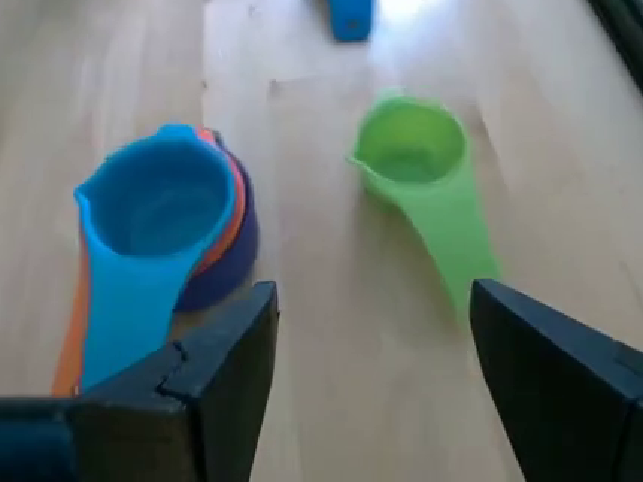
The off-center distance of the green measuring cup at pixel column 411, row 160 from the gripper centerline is 1.7 inches right.
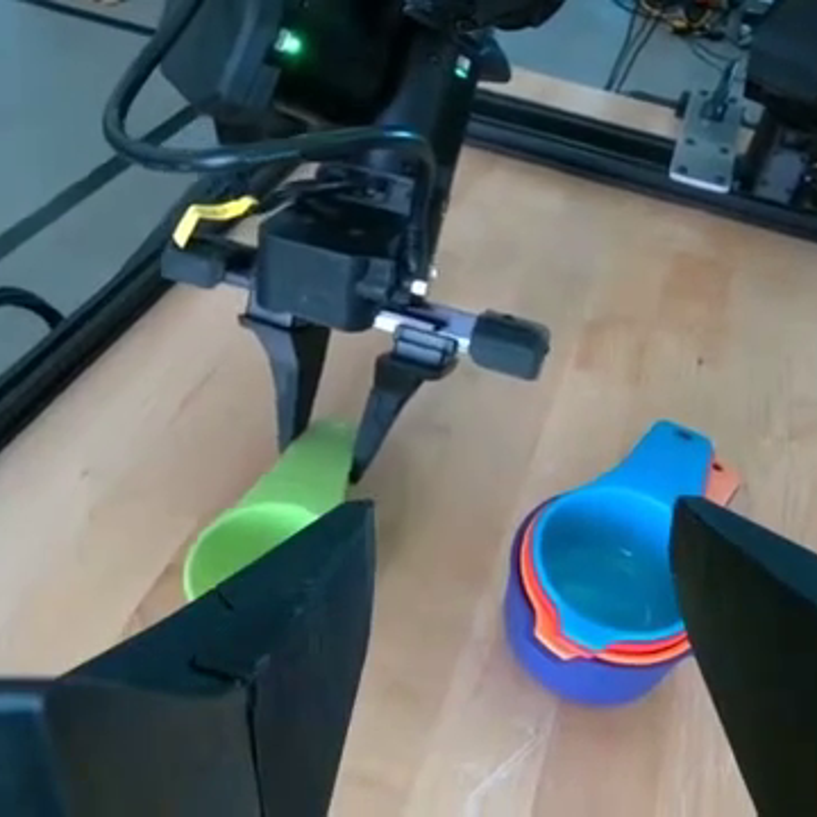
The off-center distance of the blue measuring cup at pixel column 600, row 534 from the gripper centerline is 2.0 inches right.
